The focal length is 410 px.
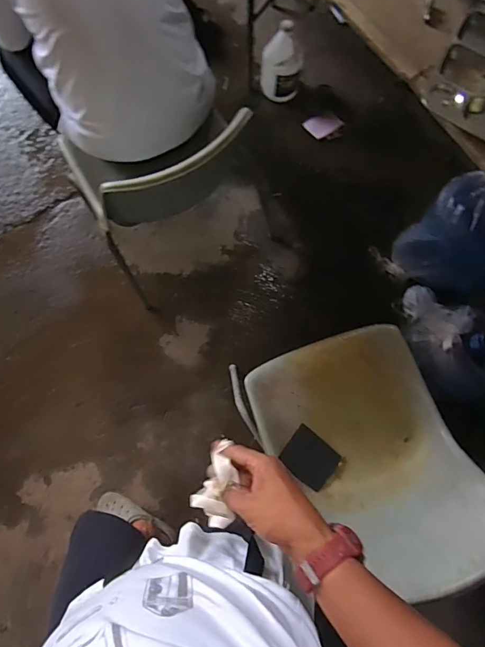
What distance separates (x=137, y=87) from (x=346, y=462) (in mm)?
1081

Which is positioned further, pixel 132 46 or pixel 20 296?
pixel 20 296

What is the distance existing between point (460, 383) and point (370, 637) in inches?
33.22

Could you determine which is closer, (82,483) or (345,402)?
(345,402)

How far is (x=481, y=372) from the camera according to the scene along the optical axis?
3.397 feet

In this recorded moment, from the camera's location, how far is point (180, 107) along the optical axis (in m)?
1.052

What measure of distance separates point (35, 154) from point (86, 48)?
0.946 meters

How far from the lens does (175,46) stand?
3.099 feet

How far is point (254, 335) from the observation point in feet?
4.886

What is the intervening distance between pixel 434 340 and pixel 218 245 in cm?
85.6

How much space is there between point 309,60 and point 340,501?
65.65 inches

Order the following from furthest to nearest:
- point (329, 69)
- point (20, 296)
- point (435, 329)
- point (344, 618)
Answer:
point (329, 69) → point (20, 296) → point (435, 329) → point (344, 618)

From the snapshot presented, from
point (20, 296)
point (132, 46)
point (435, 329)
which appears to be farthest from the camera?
point (20, 296)

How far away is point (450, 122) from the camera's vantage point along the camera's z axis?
0.830m

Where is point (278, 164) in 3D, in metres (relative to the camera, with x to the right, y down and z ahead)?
(0.139, -0.620, 1.598)

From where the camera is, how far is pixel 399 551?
783mm

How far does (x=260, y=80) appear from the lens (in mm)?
1687

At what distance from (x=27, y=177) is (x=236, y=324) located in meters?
1.044

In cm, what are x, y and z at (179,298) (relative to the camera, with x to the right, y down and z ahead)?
(-23.6, -9.5, 152.8)

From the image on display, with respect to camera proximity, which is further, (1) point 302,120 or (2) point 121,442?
(1) point 302,120

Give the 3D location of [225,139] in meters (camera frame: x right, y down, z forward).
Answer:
(-0.035, -0.375, 0.833)

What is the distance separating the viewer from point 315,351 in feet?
3.623

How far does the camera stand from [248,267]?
1570 mm
